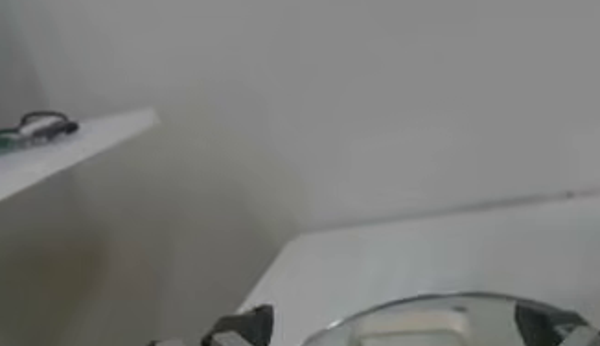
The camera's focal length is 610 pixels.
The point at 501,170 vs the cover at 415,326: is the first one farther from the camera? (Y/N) Y
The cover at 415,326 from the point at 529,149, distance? 372mm
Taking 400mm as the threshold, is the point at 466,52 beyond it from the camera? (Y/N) Y
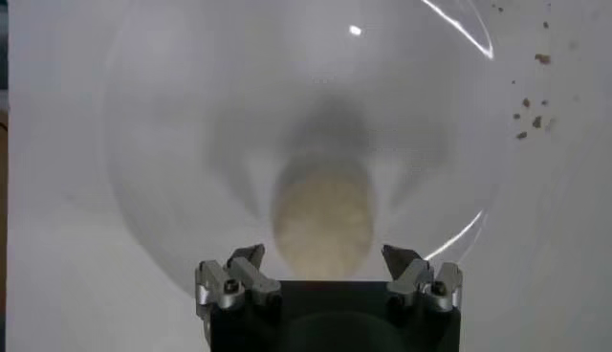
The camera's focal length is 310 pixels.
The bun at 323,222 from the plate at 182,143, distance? 131mm
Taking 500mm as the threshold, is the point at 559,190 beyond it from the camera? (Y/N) N
